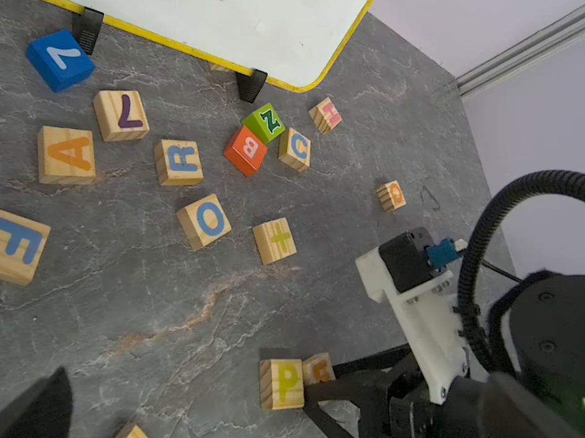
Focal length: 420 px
Would the test x < width / 2 evaluate to true for the block at pixel (12,239)?
yes

If you pan a magnifier upward starting at the photo's bottom edge, which of the blue cube at pixel (57,57) or the block at pixel (12,239) does it pass over first?
the block

